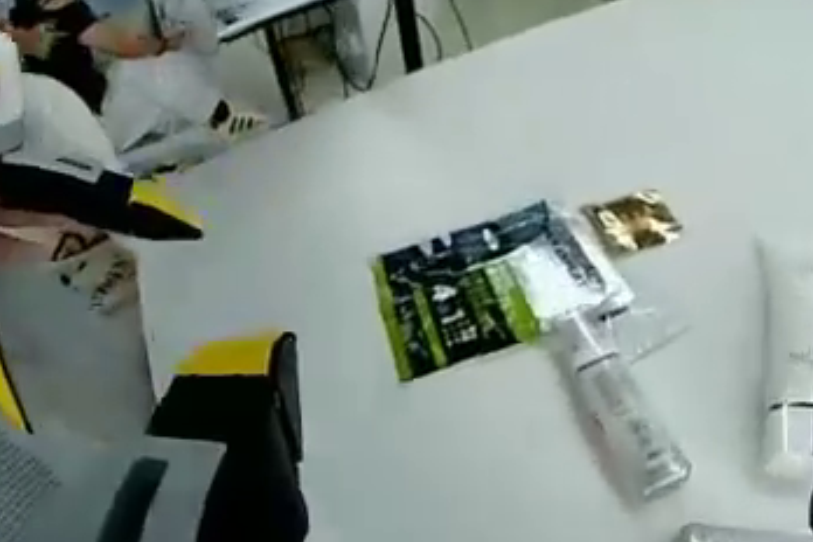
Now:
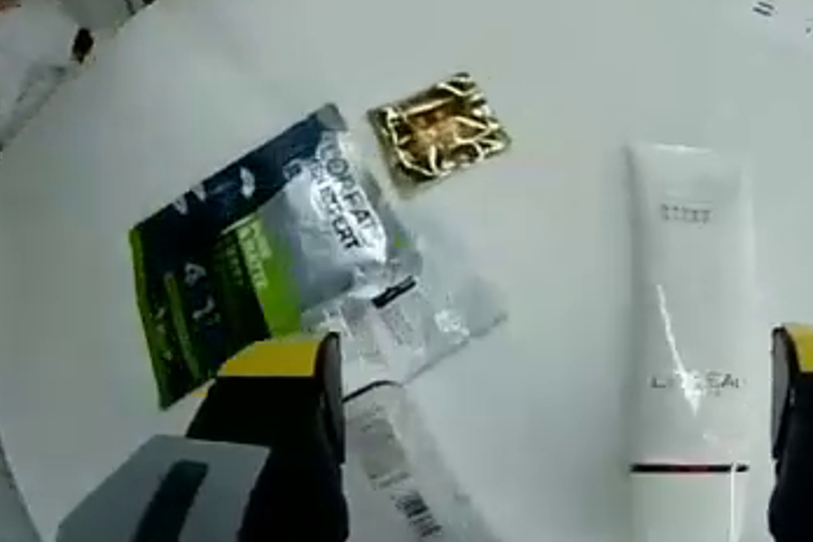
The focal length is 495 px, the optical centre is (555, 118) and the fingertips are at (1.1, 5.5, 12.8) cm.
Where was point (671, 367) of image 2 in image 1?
[800, 347]
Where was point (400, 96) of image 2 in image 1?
[605, 200]
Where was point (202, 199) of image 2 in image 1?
[447, 245]
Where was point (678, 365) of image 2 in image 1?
[799, 349]
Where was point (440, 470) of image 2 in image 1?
[651, 412]
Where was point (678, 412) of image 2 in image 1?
[801, 373]
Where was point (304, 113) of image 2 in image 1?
[531, 201]
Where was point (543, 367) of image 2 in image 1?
[712, 360]
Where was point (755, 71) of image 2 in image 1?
out of view
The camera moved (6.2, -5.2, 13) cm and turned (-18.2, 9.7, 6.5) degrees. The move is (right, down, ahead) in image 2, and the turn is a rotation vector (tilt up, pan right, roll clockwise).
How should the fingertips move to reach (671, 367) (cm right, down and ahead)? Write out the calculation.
In image 1: (800, 347)
Lens distortion: too large to triangulate
Depth ≈ 15.9 cm
Right of the camera ≈ 4.2 cm
Down from the camera ≈ 9.0 cm
From the fingertips = (right, down, depth) - fingertips = (4.2, 9.0, 15.9) - (1.1, 5.5, 12.8) = (3.1, 3.5, 3.1) cm
Between the fingers? no
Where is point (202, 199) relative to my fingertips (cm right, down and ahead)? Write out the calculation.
In image 1: (447, 245)
Lens distortion: too large to triangulate
Depth ≈ 22.6 cm
Right of the camera ≈ -20.1 cm
Down from the camera ≈ 4.6 cm
From the fingertips = (right, down, depth) - fingertips = (-20.1, 4.6, 22.6) - (1.1, 5.5, 12.8) = (-21.2, -0.9, 9.8) cm
Between the fingers? no
